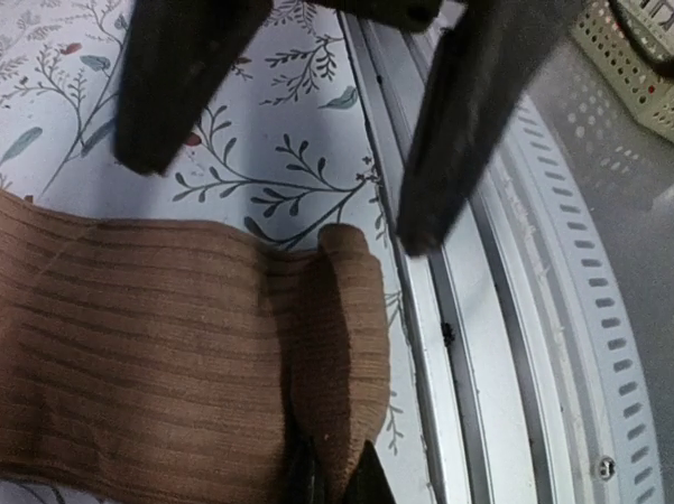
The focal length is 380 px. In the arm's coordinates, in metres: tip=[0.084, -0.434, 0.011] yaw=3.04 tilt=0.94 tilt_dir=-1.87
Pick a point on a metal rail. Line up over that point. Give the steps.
Metal rail: at (518, 370)
Spot straight below the gripper: (336, 456)
Gap right in the picture ≈ 0.074 m
Gap up in the picture ≈ 0.027 m
Picture right, in the arm's axes = (cos(yaw), sin(yaw)) = (cos(3.04), sin(3.04)) = (-0.995, 0.101)
Picture up, in the arm's axes = (-sin(yaw), cos(yaw)) = (-0.101, -0.995)
Move = gap right × picture right + gap up × picture up = 0.074 × (-0.995, 0.101) + 0.027 × (-0.101, -0.995) = (-0.076, -0.019) m
New position = tip + move = (0.084, -0.434) + (-0.076, -0.019) = (0.008, -0.453) m
Distance to move = √((-0.076)² + (-0.019)²) = 0.078 m
Lined up already (within 0.02 m)? 0.078 ≥ 0.02, so no
